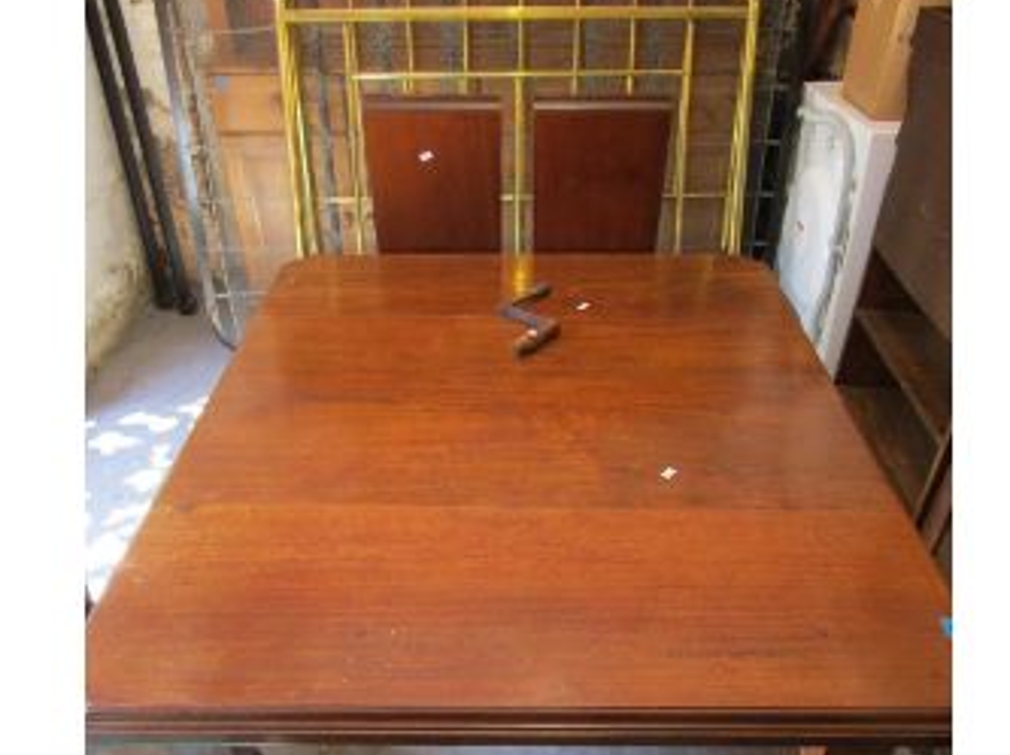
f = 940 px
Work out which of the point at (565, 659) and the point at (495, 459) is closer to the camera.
The point at (565, 659).

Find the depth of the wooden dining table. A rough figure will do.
Around 4 ft.

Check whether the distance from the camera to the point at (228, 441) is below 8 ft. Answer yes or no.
Yes.

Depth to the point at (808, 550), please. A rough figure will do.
Around 4 ft.

